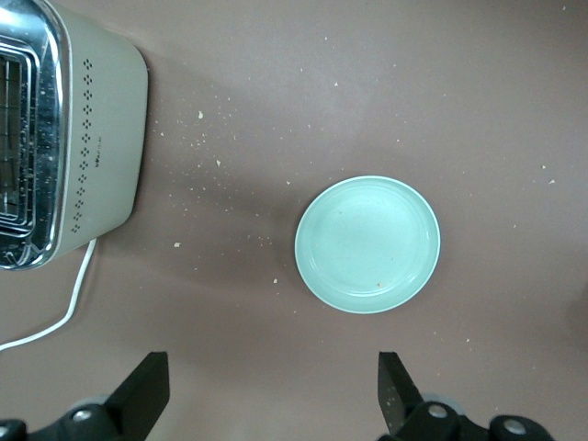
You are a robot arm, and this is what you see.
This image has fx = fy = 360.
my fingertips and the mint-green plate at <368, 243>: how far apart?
That's about 363 mm.

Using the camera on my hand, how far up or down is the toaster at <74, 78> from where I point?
Approximately 174 mm up.

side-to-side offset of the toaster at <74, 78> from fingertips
180 mm to the left, more or less.

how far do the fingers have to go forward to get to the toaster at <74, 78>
153 mm forward.

